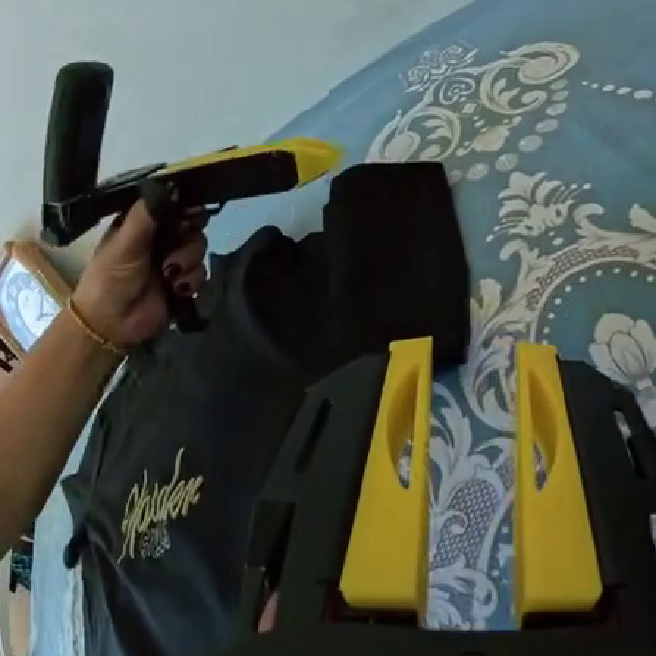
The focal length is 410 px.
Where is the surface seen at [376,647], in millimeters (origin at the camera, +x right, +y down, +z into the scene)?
(3, 42, 45)

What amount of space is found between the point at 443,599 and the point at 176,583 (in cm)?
28.1

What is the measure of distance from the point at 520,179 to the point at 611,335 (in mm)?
146

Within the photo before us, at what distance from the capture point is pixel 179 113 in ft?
2.425

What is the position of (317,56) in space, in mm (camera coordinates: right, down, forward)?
(-50, -464, 648)

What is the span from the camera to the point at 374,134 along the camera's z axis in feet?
1.505

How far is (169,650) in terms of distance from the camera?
1.017ft

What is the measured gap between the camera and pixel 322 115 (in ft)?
2.048

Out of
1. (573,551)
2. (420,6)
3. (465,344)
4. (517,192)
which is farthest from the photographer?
(420,6)

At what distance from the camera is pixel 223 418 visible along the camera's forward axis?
1.258 ft

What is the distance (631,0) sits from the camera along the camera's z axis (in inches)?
11.01

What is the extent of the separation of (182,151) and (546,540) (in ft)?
2.967

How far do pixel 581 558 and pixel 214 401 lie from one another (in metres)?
0.392

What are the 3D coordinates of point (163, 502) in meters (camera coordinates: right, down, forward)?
(-0.181, 0.172, 0.405)

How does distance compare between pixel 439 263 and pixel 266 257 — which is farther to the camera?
pixel 266 257

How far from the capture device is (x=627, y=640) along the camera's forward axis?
3.4cm

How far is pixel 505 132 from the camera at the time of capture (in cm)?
29.7

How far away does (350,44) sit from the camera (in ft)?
2.053

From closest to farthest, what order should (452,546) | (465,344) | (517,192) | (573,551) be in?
(573,551) < (452,546) < (465,344) < (517,192)

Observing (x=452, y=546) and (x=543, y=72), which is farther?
(x=543, y=72)

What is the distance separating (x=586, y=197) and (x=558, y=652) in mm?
250

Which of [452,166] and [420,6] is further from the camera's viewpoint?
[420,6]

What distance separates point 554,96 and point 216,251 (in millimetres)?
503
